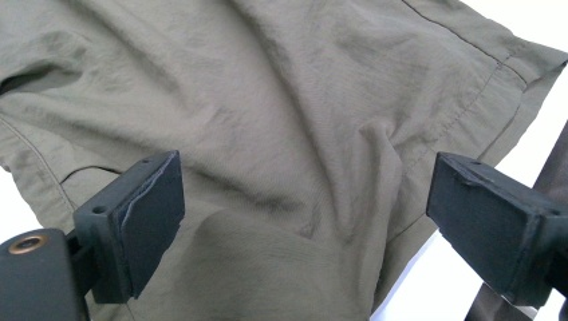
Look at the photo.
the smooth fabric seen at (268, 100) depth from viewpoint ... 16.7 centimeters
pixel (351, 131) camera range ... 15.5 centimeters
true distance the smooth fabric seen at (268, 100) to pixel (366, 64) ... 6.4 centimeters
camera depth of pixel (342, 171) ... 14.5 centimeters
